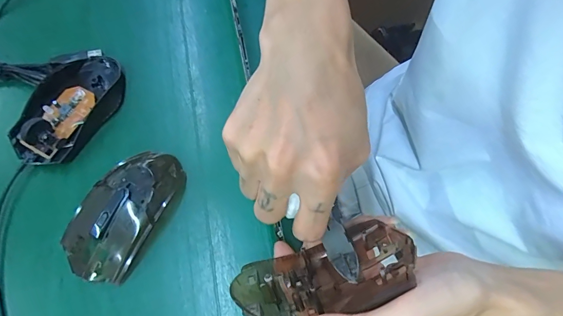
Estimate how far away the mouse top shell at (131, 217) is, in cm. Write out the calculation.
Edges: (162, 153), (79, 278)
Physical size ≈ 11.7 cm
Size in pixels = √((162 − 79)² + (278 − 153)²) = 150 px
Focal length ≈ 350 px
Depth = focal length × physical size ÷ size in pixels = 350 × 11.7 ÷ 150 = 27.3 cm
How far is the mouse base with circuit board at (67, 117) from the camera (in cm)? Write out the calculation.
Edges: (114, 59), (22, 161)
Physical size ≈ 12.2 cm
Size in pixels = √((114 − 22)² + (161 − 59)²) = 137 px
Depth = focal length × physical size ÷ size in pixels = 350 × 12.2 ÷ 137 = 31.2 cm
